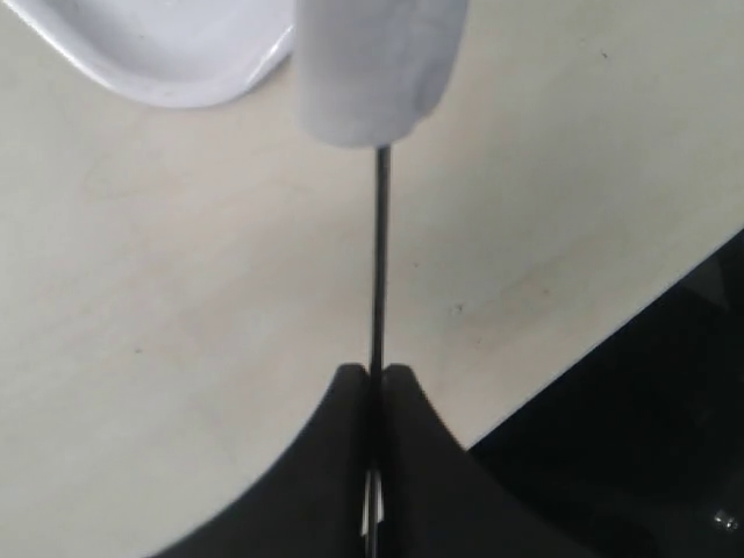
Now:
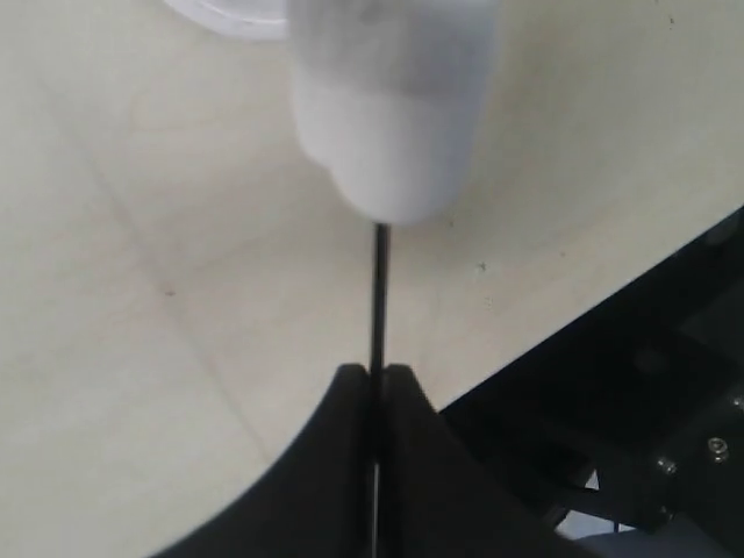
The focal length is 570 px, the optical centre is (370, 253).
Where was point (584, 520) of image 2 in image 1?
out of view
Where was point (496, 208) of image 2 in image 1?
[463, 246]
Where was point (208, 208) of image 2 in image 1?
[172, 263]
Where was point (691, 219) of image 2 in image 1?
[686, 243]
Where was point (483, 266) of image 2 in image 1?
[459, 307]
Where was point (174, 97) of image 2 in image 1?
[132, 167]
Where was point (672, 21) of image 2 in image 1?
[607, 56]
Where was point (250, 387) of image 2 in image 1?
[232, 441]
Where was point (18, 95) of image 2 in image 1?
out of view
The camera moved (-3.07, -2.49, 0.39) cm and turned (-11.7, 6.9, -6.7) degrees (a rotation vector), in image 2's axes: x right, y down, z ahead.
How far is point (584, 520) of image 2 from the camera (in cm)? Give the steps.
Match in image 1: out of view, so can't triangulate
Depth by eye ≈ 32.4 cm
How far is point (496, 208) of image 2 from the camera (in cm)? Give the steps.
Match in image 1: (463, 246)
Lens distortion: small
With the camera's turn undone = (463, 246) rotated by (11.7, -6.9, 6.7) degrees = (402, 136)
Disparity in x = 402 - 496 = -94 px
Pixels from centre = 402 - 370 = 32 px
Depth = (focal length × move right - pixels from centre × move ahead) / disparity = (570 × (-3.07) - 32 × 0.39) / (-94) = (-1749.9 - 12.48) / (-94) = -1762.38 / (-94) = 18.7 cm
